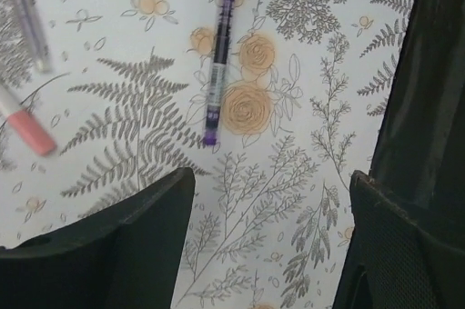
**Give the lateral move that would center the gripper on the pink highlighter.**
It comes to 16.1 cm left.

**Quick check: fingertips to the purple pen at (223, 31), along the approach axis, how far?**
13.2 cm or so.

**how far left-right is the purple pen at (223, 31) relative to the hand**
Just about 3.3 cm left.

